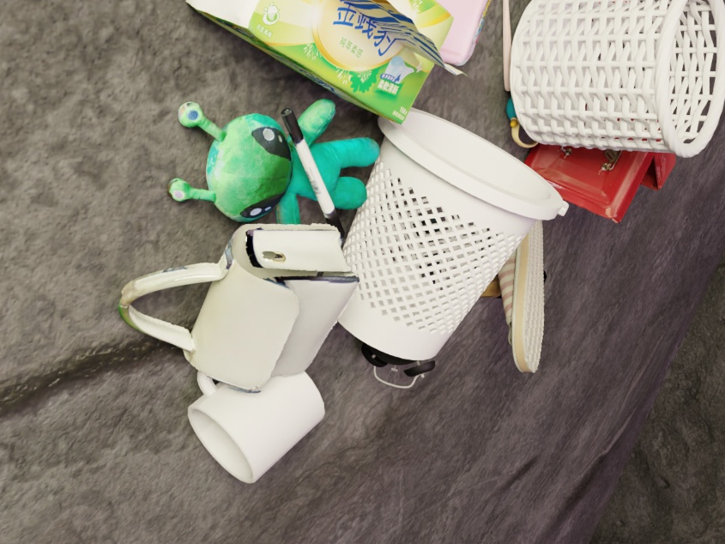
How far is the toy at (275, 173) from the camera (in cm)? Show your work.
Opposite edges: (167, 185), (365, 185)
True size across the view ≈ 16.4 cm
Apparent size = 365 − 167 = 198 px
Focal length ≈ 790 px
Distance from the camera = focal length × true size / apparent size = 790 × 16.4 / 198 = 65.4 cm
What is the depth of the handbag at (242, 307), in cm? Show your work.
Opposite edges: (119, 298), (350, 298)
True size across the view ≈ 18.8 cm
Apparent size = 350 − 119 = 231 px
Distance from the camera = focal length × true size / apparent size = 790 × 18.8 / 231 = 64.3 cm
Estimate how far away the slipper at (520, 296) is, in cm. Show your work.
Opposite edges: (535, 222), (535, 372)
True size across the view ≈ 20.5 cm
Apparent size = 372 − 222 = 150 px
Distance from the camera = focal length × true size / apparent size = 790 × 20.5 / 150 = 108.0 cm
